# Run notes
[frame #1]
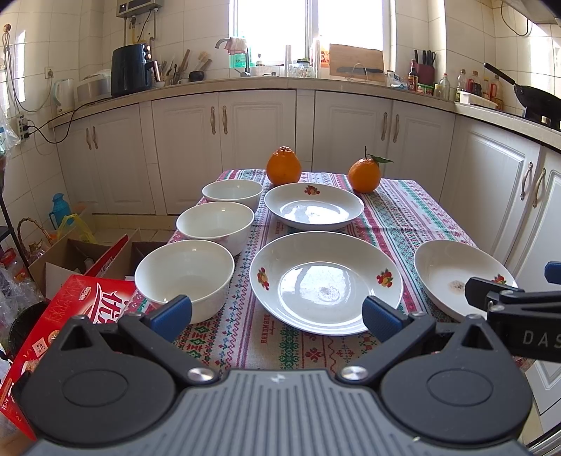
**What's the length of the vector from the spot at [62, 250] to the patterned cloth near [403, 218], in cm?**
It comes to 114.4 centimetres.

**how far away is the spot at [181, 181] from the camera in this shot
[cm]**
Looks like 135.5 centimetres.

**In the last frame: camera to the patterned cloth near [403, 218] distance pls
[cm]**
Maybe 49.5 centimetres.

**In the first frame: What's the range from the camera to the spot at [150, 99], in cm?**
Roughly 109.2 centimetres from the viewpoint.

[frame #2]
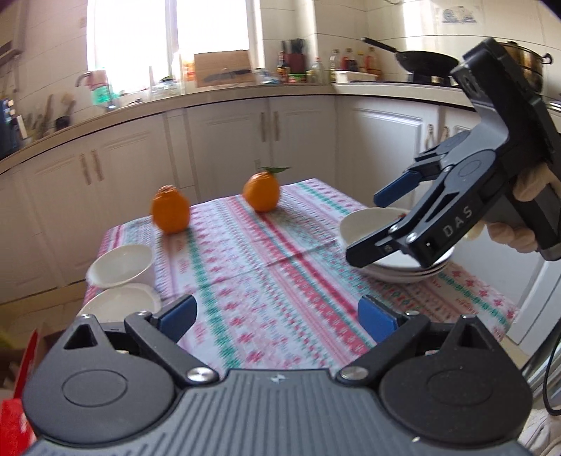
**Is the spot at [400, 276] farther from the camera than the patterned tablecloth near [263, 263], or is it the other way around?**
It would be the patterned tablecloth near [263, 263].

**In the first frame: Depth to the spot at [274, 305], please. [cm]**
The spot at [274, 305] sits about 27.8 centimetres away.

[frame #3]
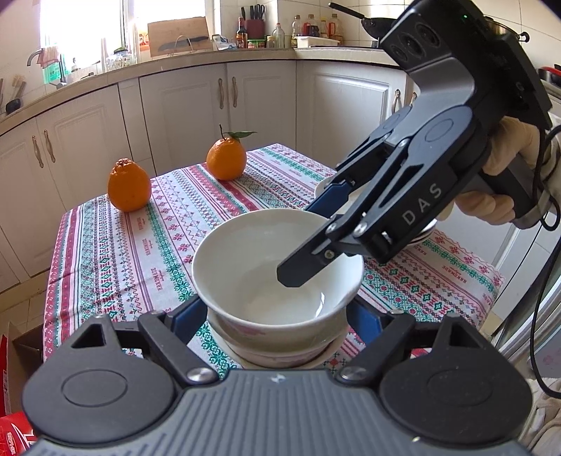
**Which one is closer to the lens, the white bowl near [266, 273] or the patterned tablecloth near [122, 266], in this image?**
I'd say the white bowl.

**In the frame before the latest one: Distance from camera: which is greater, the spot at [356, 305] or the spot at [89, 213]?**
It's the spot at [89, 213].

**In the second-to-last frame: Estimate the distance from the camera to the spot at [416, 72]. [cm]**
84.9 centimetres or so.

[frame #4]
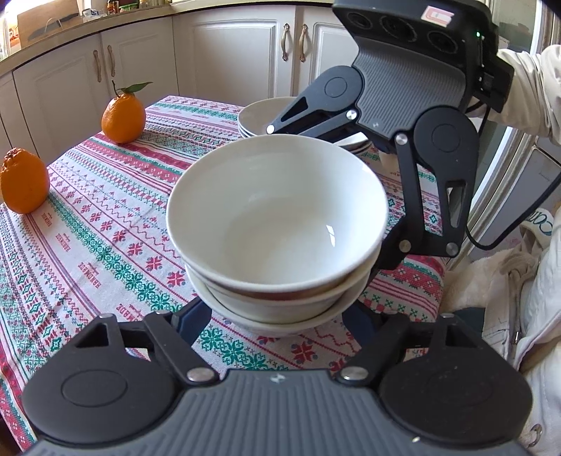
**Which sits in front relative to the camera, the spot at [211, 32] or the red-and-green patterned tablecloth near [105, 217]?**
The red-and-green patterned tablecloth near [105, 217] is closer.

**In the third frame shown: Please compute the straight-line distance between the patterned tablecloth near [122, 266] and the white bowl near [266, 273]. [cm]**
Close to 22.3 centimetres.

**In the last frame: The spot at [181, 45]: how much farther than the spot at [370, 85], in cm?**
76.1 centimetres behind.

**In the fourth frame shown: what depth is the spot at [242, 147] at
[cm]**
Around 15.3 centimetres.

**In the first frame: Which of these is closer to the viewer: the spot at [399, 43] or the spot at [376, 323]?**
It's the spot at [376, 323].

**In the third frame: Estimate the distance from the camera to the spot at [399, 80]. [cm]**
70.6 centimetres from the camera.

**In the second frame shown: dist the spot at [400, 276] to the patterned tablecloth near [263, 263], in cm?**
It comes to 19.9 centimetres.

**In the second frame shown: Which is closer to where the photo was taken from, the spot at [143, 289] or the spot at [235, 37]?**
It looks like the spot at [143, 289] is nearer.

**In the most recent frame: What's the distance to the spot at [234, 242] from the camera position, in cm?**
Roughly 15.2 centimetres from the viewpoint.

